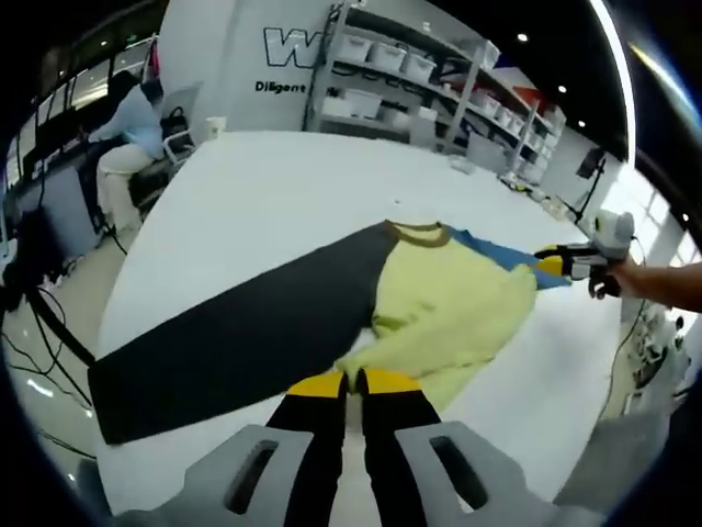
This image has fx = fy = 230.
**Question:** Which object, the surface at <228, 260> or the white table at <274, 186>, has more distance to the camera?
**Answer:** The white table at <274, 186>

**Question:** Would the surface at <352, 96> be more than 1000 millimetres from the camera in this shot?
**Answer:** Yes

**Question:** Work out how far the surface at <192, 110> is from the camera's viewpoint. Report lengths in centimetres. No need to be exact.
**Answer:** Approximately 114 centimetres

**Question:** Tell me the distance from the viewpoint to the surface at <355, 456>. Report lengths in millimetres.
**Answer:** Approximately 134 millimetres

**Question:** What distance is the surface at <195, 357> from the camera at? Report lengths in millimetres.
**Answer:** Approximately 158 millimetres

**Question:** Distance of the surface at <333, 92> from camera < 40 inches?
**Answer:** No

